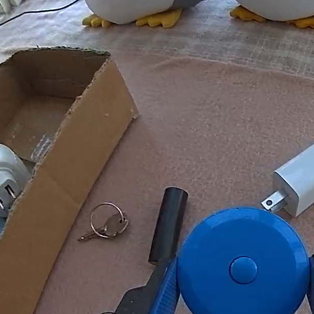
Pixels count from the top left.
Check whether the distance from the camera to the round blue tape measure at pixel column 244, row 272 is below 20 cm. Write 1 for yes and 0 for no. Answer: 1
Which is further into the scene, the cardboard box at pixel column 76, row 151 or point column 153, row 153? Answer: The farther one is point column 153, row 153.
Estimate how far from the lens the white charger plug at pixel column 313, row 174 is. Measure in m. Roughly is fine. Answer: I'd say 0.17 m.
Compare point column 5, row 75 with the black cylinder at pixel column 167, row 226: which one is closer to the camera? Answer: Should be the black cylinder at pixel column 167, row 226.
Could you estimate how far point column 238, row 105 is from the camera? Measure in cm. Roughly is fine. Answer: I'd estimate 26 cm.
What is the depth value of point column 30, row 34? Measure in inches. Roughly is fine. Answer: Close to 19 in.
